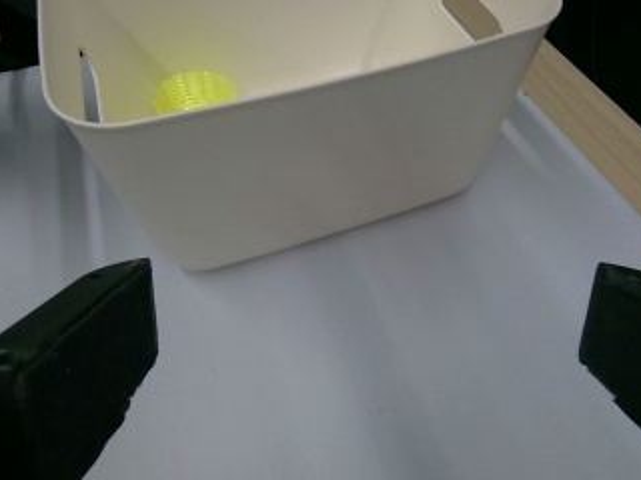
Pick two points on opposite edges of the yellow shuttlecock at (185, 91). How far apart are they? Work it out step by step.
Real size ~ 5.6 cm
Endpoints: (157, 96), (230, 84)
Apparent size = sqrt((230 - 157)**2 + (96 - 84)**2) = 74 px
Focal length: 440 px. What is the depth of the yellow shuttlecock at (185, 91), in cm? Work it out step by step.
Depth = focal length * real size / apparent size = 440 * 5.6 / 74 = 33.3 cm
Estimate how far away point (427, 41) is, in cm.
35.0
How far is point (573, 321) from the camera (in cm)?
28.6
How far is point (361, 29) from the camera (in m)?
0.387
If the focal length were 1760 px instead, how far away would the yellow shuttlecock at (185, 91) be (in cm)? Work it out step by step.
Depth = focal length * real size / apparent size = 1760 * 5.6 / 74 = 133.2 cm
